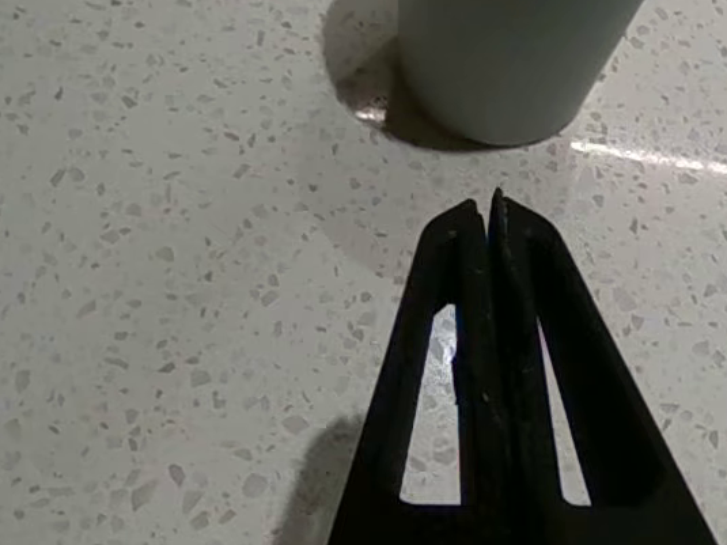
[request] Which one is closer to the lens, the spot at pixel (x=208, y=112) or the spot at pixel (x=238, y=475), in this image? Tell me briefly.
[reply] The spot at pixel (x=238, y=475) is closer to the camera.
[request] The spot at pixel (x=325, y=143) — depth? Tell me briefly.
[reply] It's 0.263 m away.
[request] Relative to the camera, is the spot at pixel (x=685, y=8) farther off than the spot at pixel (x=29, y=526)? Return a boolean.
[reply] True
